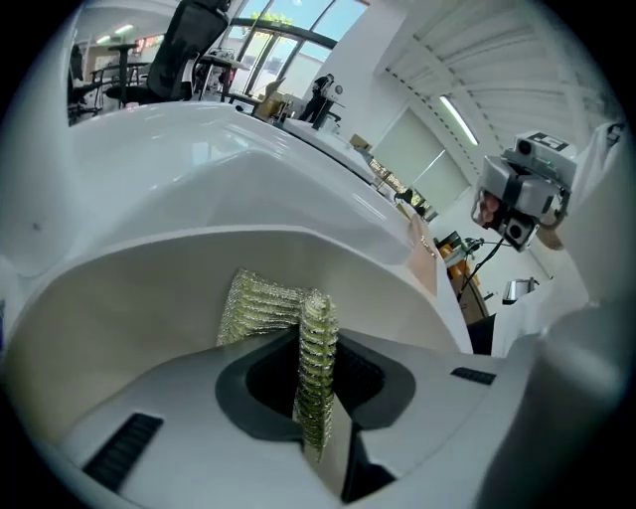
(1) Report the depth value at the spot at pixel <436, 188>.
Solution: 134.0 in.
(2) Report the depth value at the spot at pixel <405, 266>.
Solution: 4.8 in.
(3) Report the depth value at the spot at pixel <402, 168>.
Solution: 141.2 in.
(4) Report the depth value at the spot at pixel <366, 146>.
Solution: 129.6 in.
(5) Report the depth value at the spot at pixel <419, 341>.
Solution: 4.3 in.
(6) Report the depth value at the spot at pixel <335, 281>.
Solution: 3.8 in.
